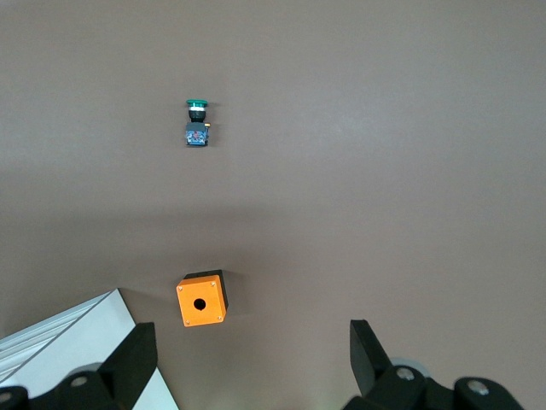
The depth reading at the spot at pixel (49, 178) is 0.618 metres.
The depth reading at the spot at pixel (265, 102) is 0.591 metres.
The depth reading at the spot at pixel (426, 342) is 0.650 metres.
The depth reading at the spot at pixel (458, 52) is 0.570 metres.
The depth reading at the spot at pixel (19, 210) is 0.627 metres.
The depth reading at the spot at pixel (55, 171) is 0.615 metres.
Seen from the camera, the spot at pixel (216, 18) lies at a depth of 0.571 metres.
